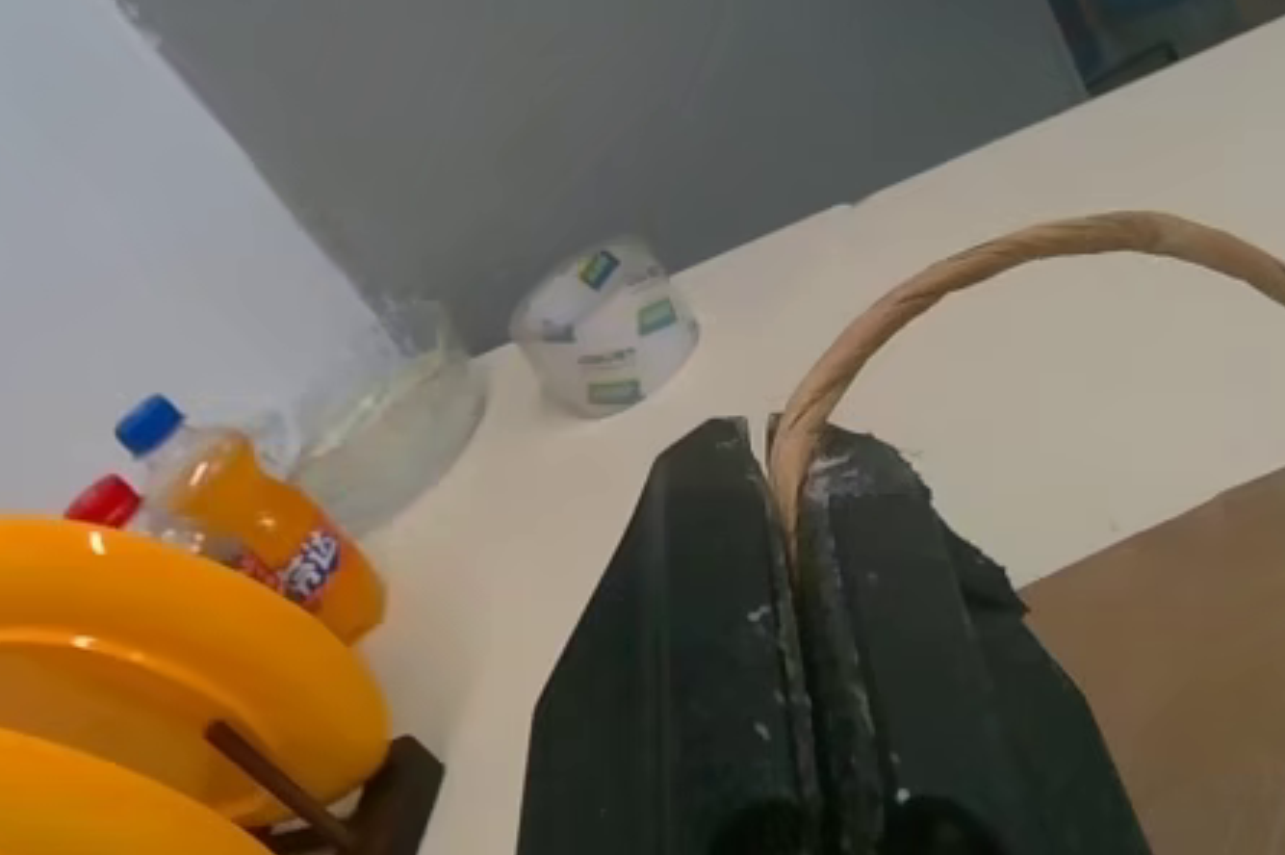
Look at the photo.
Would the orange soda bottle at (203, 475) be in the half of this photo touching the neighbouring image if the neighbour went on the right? No
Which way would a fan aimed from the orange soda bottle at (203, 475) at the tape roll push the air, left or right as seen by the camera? Right
